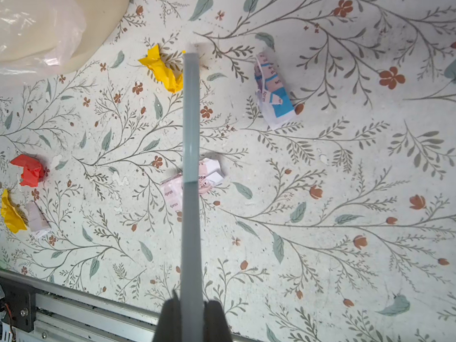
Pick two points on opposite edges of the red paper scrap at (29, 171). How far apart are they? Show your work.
True span ≈ 5.8 cm
Edge pixels: (22, 154), (36, 186)
Span in the image = √((36 − 22)² + (186 − 154)²) = 35 px
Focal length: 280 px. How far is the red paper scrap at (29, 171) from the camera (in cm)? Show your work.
Depth = focal length × true span / span in the image = 280 × 5.8 / 35 = 46.4 cm
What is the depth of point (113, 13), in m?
0.351
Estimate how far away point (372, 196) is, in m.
0.255
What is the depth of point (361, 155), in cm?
25.9
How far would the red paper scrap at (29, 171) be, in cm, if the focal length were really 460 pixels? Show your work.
Depth = focal length × true span / span in the image = 460 × 5.8 / 35 = 76.2 cm
